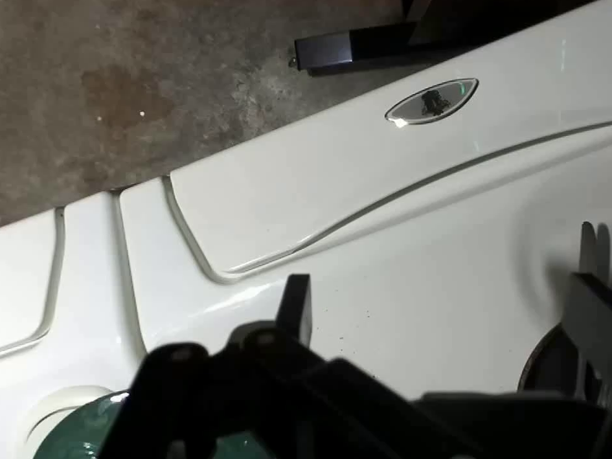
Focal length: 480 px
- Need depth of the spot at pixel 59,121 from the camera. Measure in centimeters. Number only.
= 143.6
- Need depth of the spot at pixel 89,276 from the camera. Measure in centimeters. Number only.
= 50.1
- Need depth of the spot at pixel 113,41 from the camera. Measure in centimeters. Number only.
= 138.3
